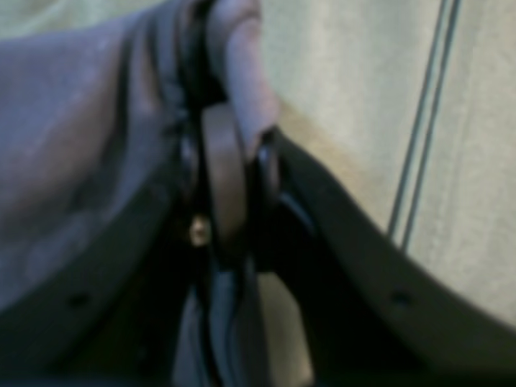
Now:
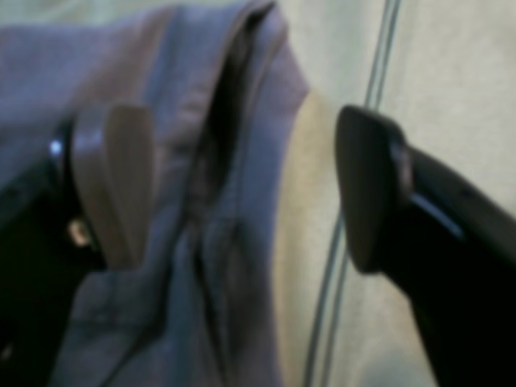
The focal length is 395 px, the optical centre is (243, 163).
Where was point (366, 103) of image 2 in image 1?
[418, 119]
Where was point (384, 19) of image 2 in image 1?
[442, 7]
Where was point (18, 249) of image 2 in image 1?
on the gripper
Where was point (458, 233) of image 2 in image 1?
on the gripper
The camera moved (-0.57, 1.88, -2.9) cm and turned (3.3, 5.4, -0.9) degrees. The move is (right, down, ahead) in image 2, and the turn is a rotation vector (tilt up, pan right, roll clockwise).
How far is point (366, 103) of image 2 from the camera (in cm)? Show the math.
Same point in image 1: (418, 119)
Lens distortion: small
Corrected for the turn = (418, 119) rotated by (-3.3, -5.4, 0.9) degrees = (375, 145)
Shift in y = 145 - 103 = 42 px
Pixels from centre = 145 - 163 = -18 px
Depth = (focal length × move down - pixels from centre × move ahead) / shift = (395 × 1.88 - (-18) × (-2.9)) / 42 = (742.6 - 52.2) / 42 = 690.4 / 42 = 16.4 cm
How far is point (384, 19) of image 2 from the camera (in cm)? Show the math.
Same point in image 1: (442, 7)
Lens distortion: small
Corrected for the turn = (442, 7) rotated by (-3.3, -5.4, 0.9) degrees = (396, 41)
Shift in y = 41 - 19 = 22 px
Pixels from centre = 41 - 163 = -122 px
Depth = (focal length × move down - pixels from centre × move ahead) / shift = (395 × 1.88 - (-122) × (-2.9)) / 22 = (742.6 - 353.8) / 22 = 388.8 / 22 = 17.7 cm
